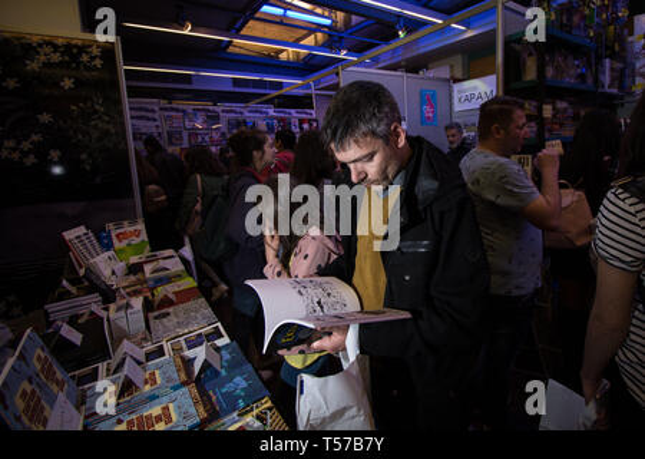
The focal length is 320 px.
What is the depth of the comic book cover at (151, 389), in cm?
113.0
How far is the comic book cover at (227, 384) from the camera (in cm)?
116.9
